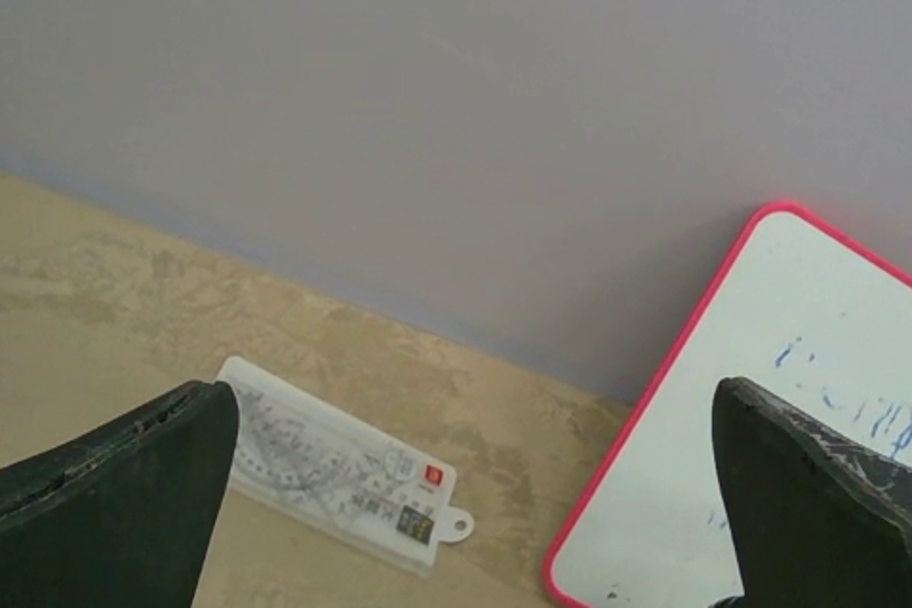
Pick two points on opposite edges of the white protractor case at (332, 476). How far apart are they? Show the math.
Actual span: about 7.5 cm
Opposite edges: (308, 524), (360, 422)
Span in the image = sqrt((360 - 308)^2 + (524 - 422)^2) = 114 px
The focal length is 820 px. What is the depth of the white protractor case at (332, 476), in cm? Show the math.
Distance = focal length * actual span / span in the image = 820 * 7.5 / 114 = 53.9 cm
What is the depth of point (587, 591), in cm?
53.5
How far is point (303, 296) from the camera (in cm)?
59.9
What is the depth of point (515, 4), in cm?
44.3
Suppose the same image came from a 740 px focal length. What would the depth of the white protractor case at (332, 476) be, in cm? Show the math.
Distance = focal length * actual span / span in the image = 740 * 7.5 / 114 = 48.7 cm
